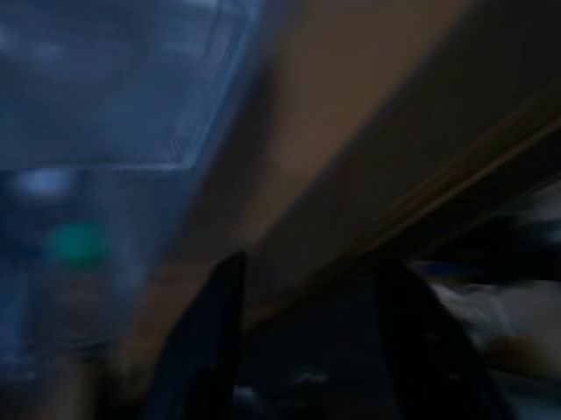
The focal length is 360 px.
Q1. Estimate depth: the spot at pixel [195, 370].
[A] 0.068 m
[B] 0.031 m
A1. [A] 0.068 m

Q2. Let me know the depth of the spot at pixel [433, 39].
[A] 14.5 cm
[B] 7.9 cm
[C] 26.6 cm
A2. [B] 7.9 cm

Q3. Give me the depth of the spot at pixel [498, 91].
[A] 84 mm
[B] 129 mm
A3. [A] 84 mm

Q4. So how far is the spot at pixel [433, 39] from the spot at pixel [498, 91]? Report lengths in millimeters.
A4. 20 mm

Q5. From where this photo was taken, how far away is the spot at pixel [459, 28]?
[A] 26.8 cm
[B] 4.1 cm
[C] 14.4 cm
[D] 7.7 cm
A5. [D] 7.7 cm

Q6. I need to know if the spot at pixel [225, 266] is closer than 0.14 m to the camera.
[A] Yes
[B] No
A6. [A] Yes

